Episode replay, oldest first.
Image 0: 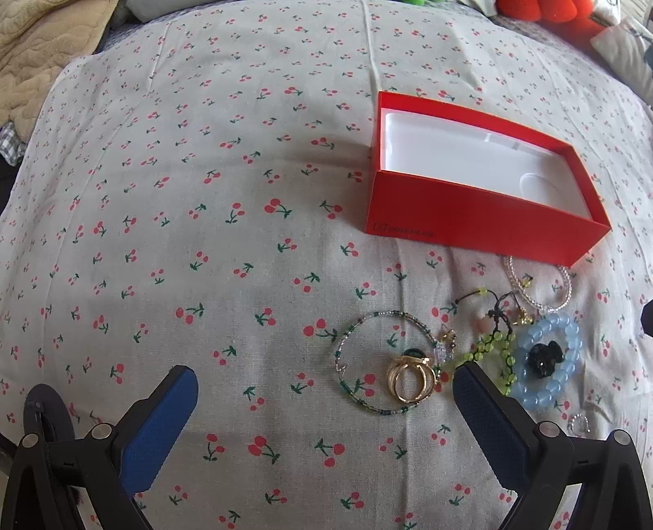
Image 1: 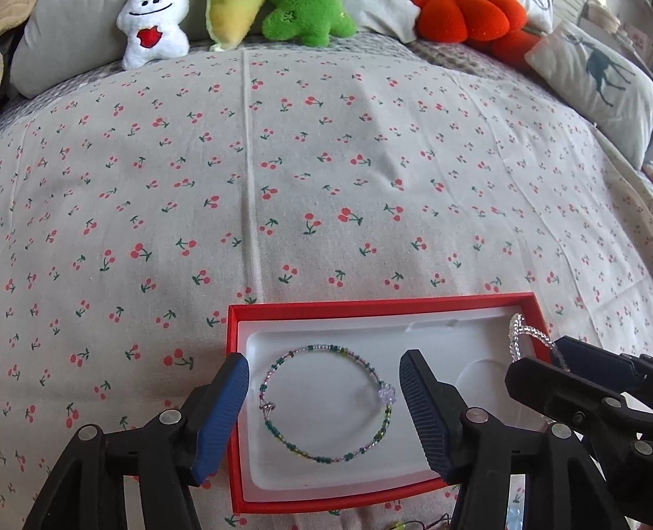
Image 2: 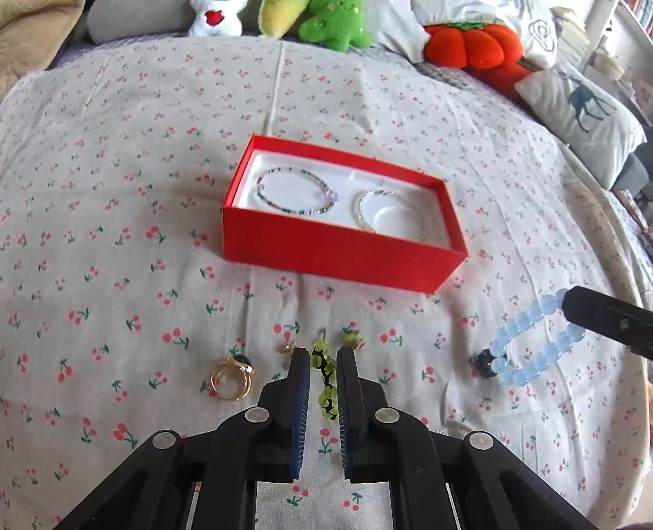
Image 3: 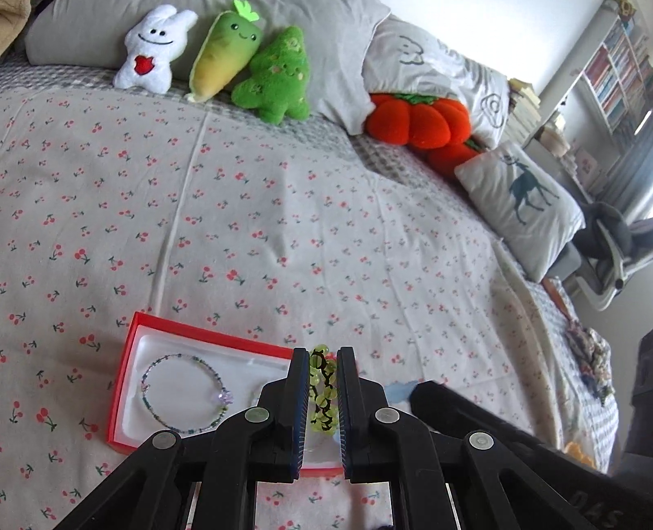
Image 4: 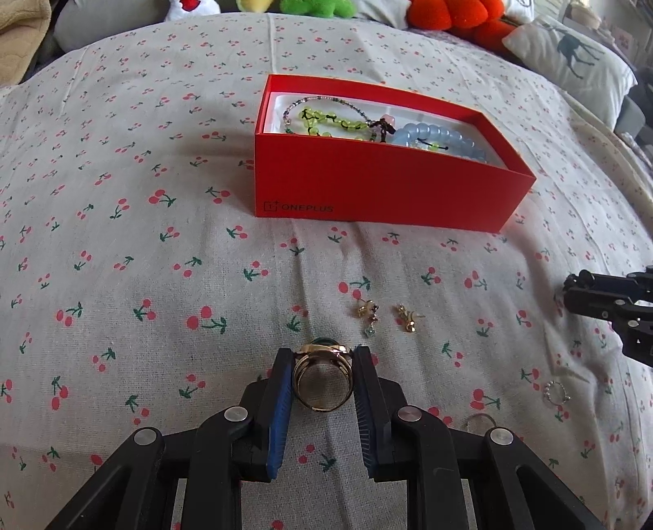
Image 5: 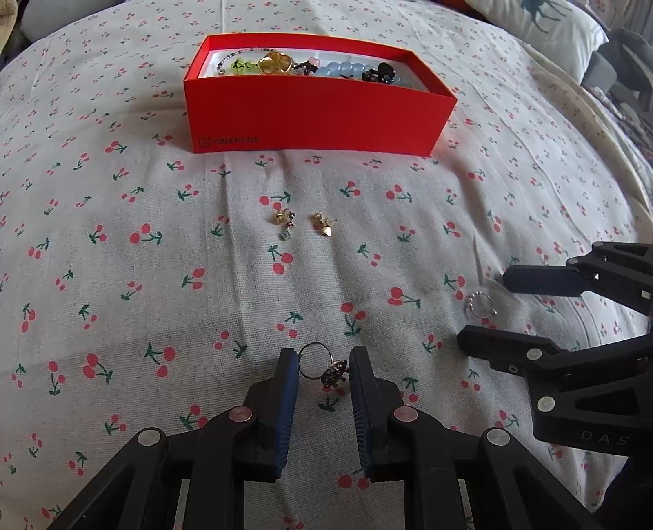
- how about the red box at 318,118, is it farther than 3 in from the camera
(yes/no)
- yes
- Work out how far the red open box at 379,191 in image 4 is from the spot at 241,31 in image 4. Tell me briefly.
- Around 14 in.
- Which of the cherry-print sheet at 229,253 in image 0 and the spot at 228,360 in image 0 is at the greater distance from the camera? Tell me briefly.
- That's the cherry-print sheet at 229,253 in image 0.
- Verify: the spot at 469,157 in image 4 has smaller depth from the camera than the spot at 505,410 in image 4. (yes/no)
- no
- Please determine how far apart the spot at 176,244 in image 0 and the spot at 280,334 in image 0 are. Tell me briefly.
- They're about 4 in apart.
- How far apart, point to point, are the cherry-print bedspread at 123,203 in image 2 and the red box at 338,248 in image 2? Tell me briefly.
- Roughly 8 in.
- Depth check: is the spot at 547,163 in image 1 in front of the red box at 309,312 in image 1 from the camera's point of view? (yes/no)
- no
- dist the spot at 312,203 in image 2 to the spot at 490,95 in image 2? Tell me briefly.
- Close to 28 in.
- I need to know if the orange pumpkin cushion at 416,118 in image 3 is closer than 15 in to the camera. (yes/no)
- no
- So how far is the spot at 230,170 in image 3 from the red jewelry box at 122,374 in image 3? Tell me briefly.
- approx 11 in
